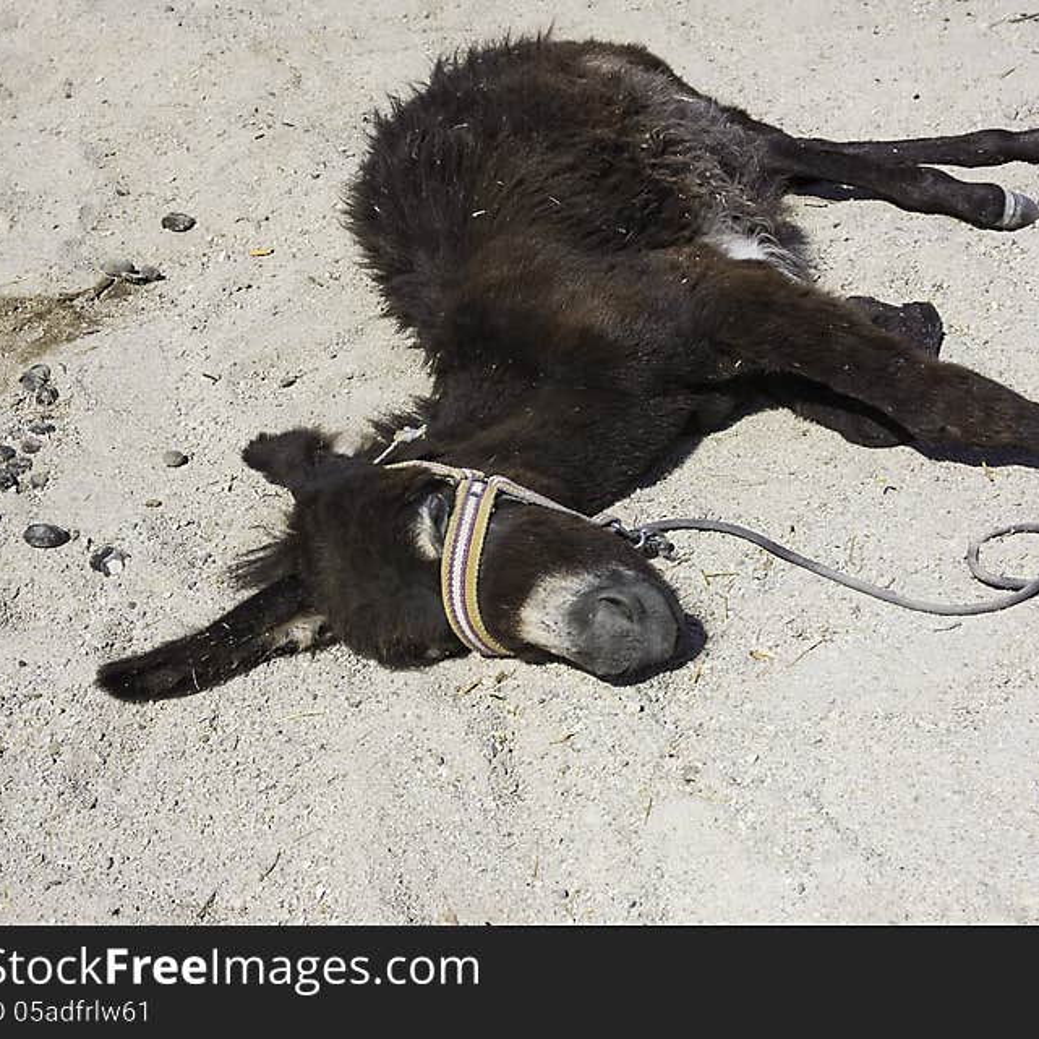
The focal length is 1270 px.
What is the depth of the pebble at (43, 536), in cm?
351.8
